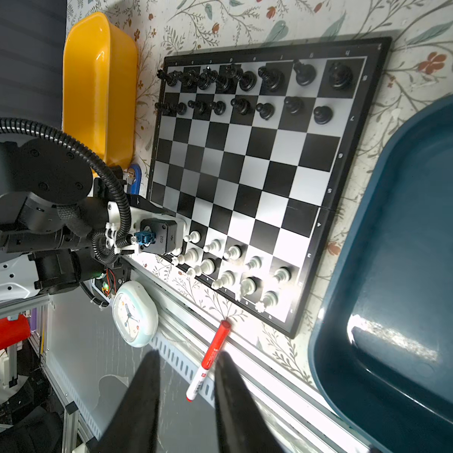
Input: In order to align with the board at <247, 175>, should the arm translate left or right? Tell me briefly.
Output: My answer: right.
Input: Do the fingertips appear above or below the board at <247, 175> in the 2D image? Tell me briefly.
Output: In the 2D image, the fingertips are below the board at <247, 175>.
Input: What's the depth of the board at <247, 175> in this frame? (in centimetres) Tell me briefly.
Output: 30.5 cm.
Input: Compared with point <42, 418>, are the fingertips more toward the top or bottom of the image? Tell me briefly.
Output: The fingertips are closer to the top edge than point <42, 418>.
